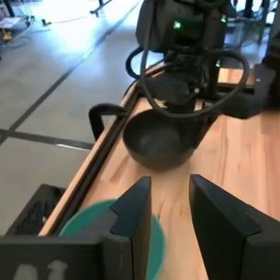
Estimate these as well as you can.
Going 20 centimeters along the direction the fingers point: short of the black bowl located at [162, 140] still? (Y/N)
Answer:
Y
